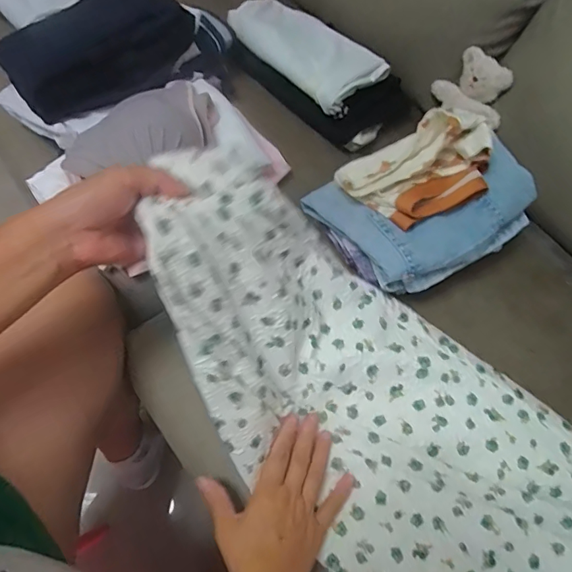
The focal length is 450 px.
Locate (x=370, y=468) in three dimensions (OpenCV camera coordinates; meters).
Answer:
(0.086, 0.185, 0.458)

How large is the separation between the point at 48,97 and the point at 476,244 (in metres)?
0.516

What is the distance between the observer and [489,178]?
528 mm

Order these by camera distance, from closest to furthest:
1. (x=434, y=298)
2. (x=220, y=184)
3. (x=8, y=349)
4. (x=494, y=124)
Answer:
(x=220, y=184), (x=8, y=349), (x=434, y=298), (x=494, y=124)

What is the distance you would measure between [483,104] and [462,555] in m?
0.569

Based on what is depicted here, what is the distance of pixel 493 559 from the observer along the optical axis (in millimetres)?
430

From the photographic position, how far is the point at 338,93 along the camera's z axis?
2.064 ft

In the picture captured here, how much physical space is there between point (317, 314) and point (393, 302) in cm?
10.6

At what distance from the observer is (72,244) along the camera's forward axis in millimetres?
335

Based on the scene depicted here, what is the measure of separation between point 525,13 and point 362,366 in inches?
20.57

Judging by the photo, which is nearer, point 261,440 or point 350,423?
point 261,440

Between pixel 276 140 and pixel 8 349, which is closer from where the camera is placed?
pixel 8 349

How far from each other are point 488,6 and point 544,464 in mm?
574

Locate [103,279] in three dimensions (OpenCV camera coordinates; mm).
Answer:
(-207, -8, 509)

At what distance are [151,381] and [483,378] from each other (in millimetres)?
374

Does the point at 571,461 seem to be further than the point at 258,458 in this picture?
Yes

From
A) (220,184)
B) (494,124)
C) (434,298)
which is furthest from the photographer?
(494,124)

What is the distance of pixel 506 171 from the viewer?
532mm

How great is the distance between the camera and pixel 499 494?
17.78 inches

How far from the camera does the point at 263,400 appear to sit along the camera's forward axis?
1.380ft

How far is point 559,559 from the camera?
0.436m

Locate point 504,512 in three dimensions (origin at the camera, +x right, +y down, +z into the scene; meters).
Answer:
(0.216, 0.224, 0.447)

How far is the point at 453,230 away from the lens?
0.512m
